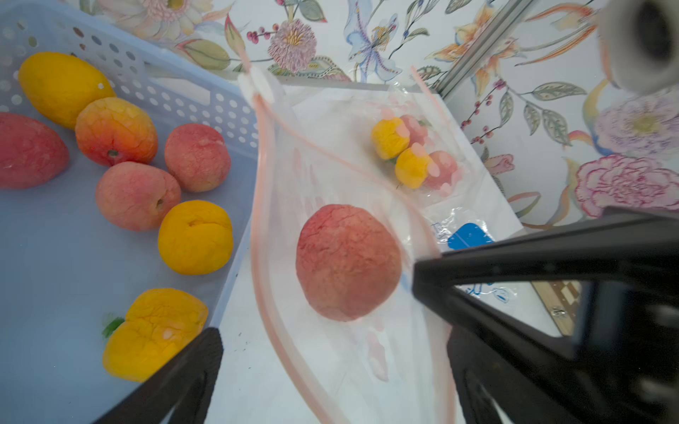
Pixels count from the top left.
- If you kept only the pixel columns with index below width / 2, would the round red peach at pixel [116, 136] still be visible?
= yes
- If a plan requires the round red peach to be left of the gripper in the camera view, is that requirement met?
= yes
